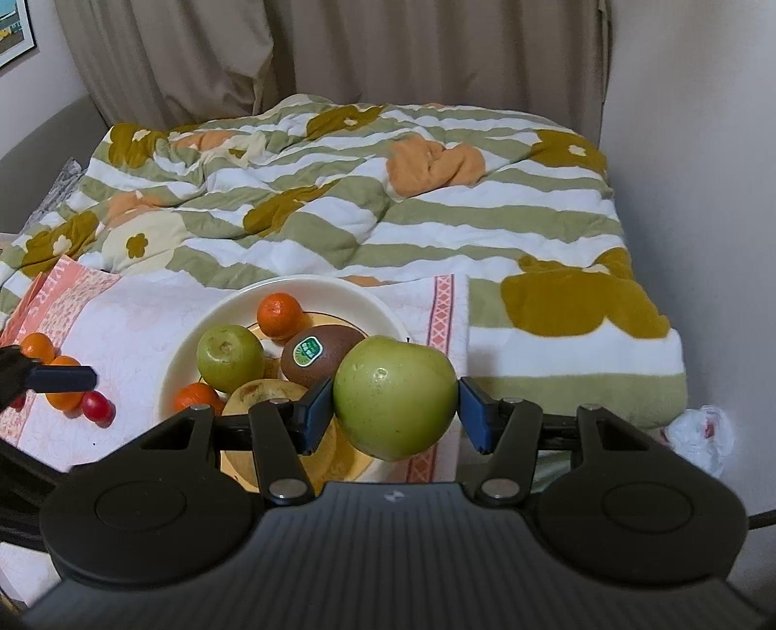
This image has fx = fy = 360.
Determine whether the large green apple at pixel <394, 390> is narrower than 10 centimeters.
yep

Depth reading at the plate?
~28.8 centimeters

Give the depth of the large green apple at pixel <394, 390> relative to the camera.
~12.0 centimeters

